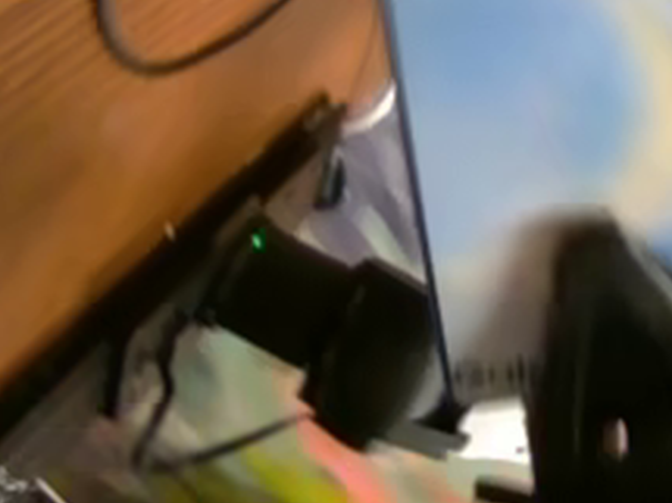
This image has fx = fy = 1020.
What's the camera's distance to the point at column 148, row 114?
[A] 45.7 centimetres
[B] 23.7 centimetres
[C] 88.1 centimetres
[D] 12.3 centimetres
[A] 45.7 centimetres
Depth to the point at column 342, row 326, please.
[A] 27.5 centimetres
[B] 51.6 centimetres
[B] 51.6 centimetres
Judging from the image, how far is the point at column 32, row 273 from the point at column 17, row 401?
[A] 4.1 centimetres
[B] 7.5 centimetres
[B] 7.5 centimetres
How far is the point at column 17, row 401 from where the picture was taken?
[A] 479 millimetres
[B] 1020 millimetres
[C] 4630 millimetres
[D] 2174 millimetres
[A] 479 millimetres
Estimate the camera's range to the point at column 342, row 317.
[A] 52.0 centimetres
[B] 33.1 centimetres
[A] 52.0 centimetres
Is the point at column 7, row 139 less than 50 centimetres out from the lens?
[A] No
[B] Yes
[B] Yes
